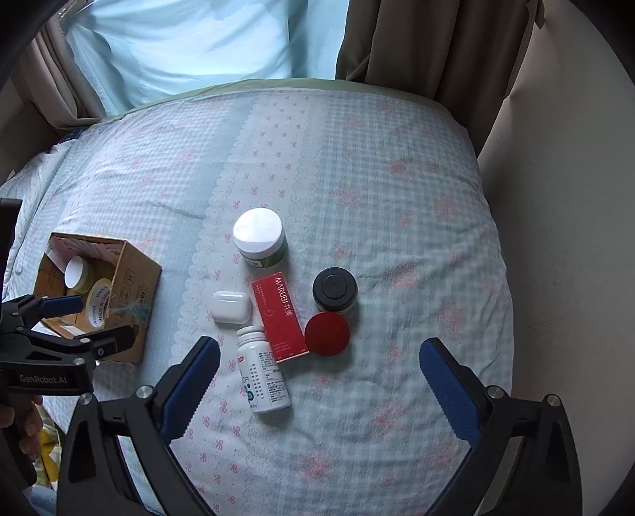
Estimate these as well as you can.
**Does the photo show a checked blue bedspread?**
yes

**Find the black-lidded jar and give the pixel.**
(335, 289)

**How far from the camera would you say the white lid at (260, 239) is in cm? Round it.**
30

**Find a red-lidded jar. Give the pixel, then the depth in cm.**
(326, 332), 27 centimeters

**Distance of the spot at pixel (402, 391) from the lens in cm? Round it.**
27

